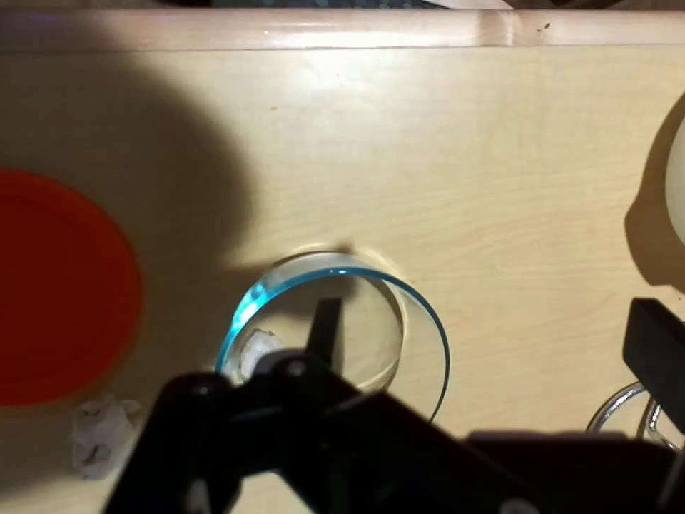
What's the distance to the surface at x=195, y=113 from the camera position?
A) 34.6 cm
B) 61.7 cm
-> A) 34.6 cm
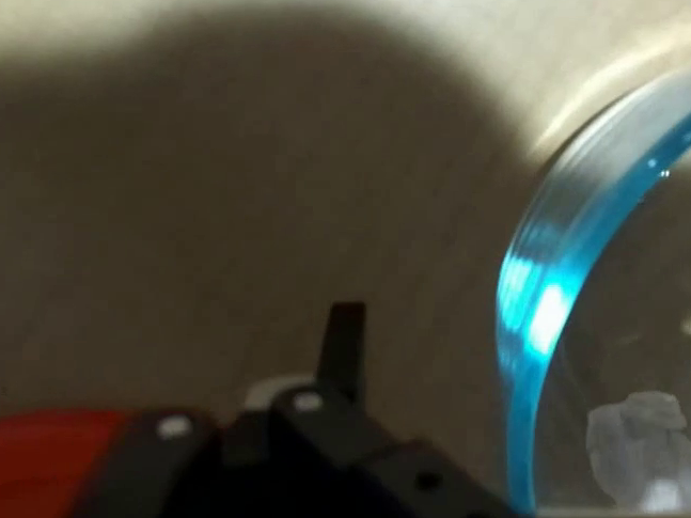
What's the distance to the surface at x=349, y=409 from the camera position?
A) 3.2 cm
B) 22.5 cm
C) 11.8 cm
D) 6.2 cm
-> C) 11.8 cm
